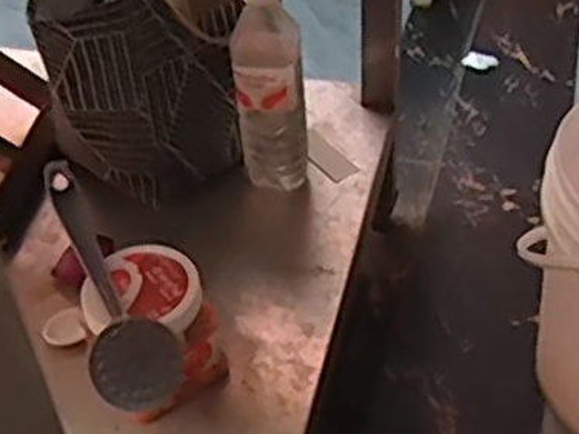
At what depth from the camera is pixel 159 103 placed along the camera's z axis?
0.833m

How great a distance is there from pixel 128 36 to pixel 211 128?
0.544 ft

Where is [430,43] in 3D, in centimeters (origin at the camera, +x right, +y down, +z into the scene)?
(23.5, -28.9, 150.3)

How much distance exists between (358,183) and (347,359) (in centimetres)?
18.2

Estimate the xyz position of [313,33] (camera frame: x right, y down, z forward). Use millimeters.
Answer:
(41, -314, 1528)

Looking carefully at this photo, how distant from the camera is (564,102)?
4.233 feet

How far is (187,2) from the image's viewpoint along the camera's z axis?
0.789 metres

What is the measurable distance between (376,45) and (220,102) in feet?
0.640

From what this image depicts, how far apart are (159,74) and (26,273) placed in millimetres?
232

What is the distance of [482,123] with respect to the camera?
123.9 centimetres

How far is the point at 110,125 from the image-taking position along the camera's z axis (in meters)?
0.827

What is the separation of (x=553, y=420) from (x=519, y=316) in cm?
13.1

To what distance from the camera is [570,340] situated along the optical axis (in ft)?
2.588

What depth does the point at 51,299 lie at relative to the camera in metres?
0.826

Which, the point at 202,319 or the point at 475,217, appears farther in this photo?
the point at 475,217

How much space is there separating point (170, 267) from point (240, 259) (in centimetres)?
16.4

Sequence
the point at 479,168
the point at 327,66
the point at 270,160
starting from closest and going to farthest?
the point at 270,160 → the point at 479,168 → the point at 327,66

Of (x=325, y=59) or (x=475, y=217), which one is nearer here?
(x=475, y=217)

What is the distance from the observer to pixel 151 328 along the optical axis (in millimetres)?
657

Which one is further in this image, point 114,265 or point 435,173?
point 435,173

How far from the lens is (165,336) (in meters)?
0.659

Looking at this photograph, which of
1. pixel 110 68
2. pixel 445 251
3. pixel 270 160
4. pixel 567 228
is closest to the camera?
pixel 567 228

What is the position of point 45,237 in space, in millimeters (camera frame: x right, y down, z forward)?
(-241, 21, 882)
